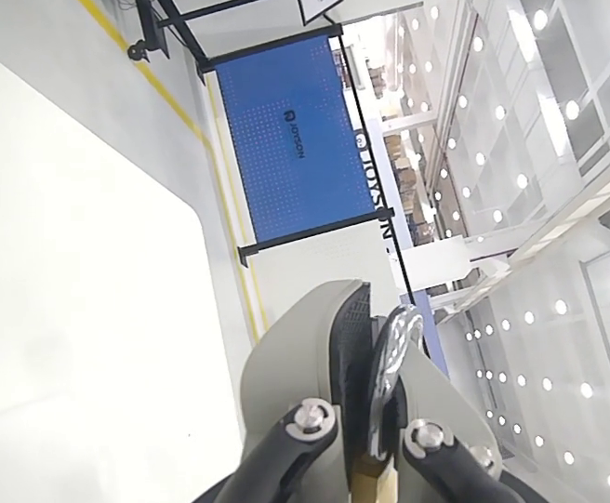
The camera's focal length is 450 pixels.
Kindly provide the distance between pixel <251, 311> and pixel <172, 53>.
A. 1.72 m
B. 3.54 m
A. 1.72 m
How far are pixel <523, 16> and pixel <573, 25> from each other?
A. 3.56 m
B. 1.02 m
C. 2.34 m
D. 1.54 m
B. 1.02 m
What's the distance from my viewpoint to pixel <117, 324>?
A. 0.11 m
B. 0.06 m
C. 0.22 m
D. 0.43 m
D. 0.43 m
Estimate the camera's range to pixel <573, 25>.
A. 34.34 m
B. 19.35 m
C. 10.90 m
D. 6.14 m
D. 6.14 m
Check whether the distance from the camera to pixel <8, 455> is below 0.13 m.
A. Yes
B. No
B. No
Estimate how far pixel <229, 215> lies from pixel <117, 324> in the physical scene.
A. 1.51 m
B. 2.99 m
B. 2.99 m
Let me know the depth of pixel <229, 215>.
A. 2.03 m
B. 3.38 m
C. 5.63 m
B. 3.38 m
i need the depth for pixel <172, 53>
A. 5.36 m
B. 3.15 m
C. 1.85 m
B. 3.15 m
